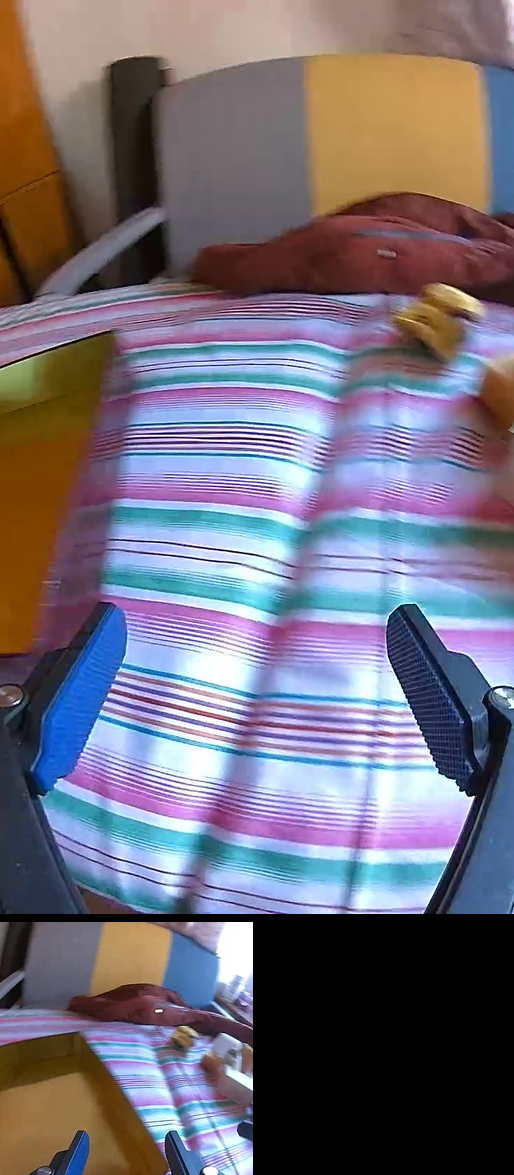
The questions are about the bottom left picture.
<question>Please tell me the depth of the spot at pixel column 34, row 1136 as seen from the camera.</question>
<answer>0.210 metres</answer>
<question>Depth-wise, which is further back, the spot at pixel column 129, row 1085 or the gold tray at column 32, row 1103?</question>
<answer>The spot at pixel column 129, row 1085</answer>
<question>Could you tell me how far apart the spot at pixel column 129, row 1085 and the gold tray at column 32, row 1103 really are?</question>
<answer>0.164 metres</answer>
